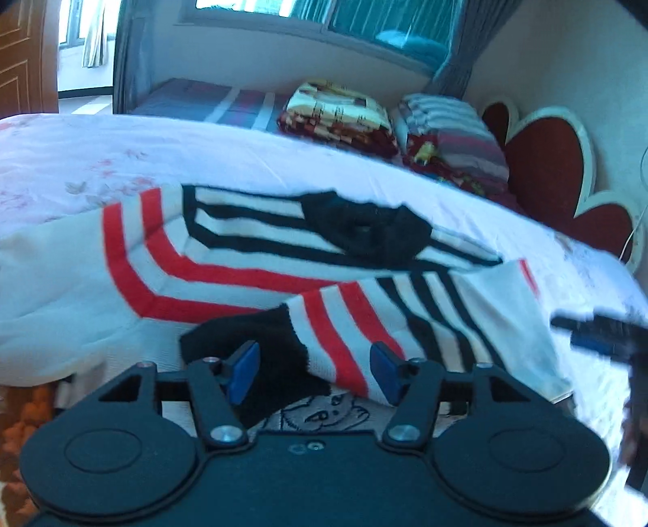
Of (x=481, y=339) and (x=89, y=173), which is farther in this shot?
(x=89, y=173)

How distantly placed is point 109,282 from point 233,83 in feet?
5.653

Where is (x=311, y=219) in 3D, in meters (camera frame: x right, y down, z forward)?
(-0.005, -0.055, 0.297)

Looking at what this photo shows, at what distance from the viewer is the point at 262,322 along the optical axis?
0.612 feet

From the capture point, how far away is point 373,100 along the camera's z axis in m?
1.336

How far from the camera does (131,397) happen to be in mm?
78

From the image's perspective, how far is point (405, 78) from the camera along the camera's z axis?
1483 mm

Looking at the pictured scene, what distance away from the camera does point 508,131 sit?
4.462ft

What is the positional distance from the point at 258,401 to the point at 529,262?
45.5 centimetres

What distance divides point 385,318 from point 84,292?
0.228 meters

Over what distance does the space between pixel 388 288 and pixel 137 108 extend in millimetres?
1397

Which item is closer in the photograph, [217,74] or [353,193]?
[353,193]

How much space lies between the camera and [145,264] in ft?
0.665

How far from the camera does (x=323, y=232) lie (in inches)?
11.44

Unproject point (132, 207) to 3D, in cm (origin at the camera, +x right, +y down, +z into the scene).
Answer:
(-16.6, -6.2, 23.2)

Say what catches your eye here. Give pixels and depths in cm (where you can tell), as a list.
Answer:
- small white knit sweater (227, 260): 23.2 cm
- black collar (365, 231): 30.5 cm
- black cuff (259, 353)
- red headboard (543, 162): 112.3 cm

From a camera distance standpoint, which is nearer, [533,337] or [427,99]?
[533,337]

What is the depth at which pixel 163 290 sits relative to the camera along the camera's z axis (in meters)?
0.194
